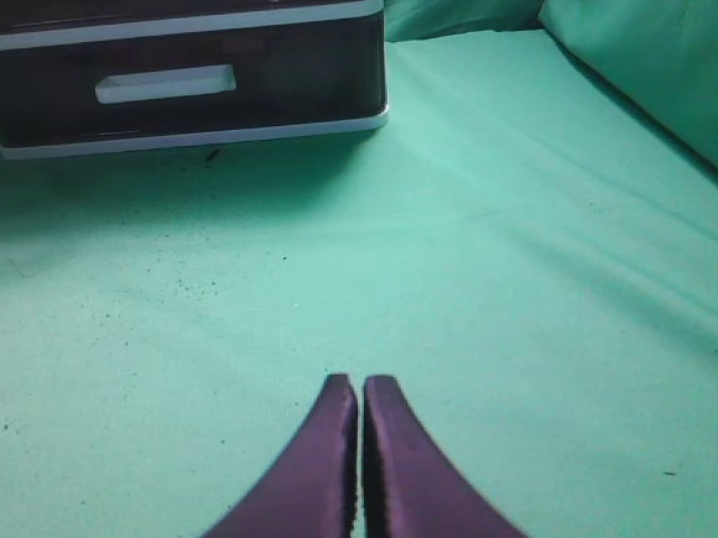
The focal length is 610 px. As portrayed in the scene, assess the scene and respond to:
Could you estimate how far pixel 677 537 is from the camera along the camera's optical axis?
230 millimetres

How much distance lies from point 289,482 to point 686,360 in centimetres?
26.6

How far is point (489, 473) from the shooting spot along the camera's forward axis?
0.256 m

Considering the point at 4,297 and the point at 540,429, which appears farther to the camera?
the point at 4,297

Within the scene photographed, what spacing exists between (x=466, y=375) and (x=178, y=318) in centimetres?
16.0

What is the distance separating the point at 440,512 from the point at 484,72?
1.769 ft

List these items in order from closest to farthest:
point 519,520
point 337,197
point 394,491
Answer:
point 394,491 < point 519,520 < point 337,197

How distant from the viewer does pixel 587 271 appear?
34.0cm

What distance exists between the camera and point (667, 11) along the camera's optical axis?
0.435m

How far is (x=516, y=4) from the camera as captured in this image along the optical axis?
2.093 ft

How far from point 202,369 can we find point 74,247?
0.510 ft

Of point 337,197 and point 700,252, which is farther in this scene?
point 337,197

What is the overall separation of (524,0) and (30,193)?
51.3cm

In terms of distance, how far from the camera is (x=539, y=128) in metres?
0.471

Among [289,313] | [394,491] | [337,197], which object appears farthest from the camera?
[337,197]

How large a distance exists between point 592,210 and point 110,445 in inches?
11.88

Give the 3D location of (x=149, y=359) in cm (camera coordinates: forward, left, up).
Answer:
(31.9, 10.9, -4.7)

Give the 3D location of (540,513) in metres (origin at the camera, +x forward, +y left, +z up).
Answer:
(0.241, -0.070, -0.094)

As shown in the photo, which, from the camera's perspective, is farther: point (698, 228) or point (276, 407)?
point (698, 228)

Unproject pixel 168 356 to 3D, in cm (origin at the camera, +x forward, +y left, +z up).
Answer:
(32.0, 9.9, -4.5)

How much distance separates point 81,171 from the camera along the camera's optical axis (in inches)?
18.98

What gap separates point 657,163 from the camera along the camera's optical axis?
418 mm

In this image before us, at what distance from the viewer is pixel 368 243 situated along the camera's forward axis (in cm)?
37.7
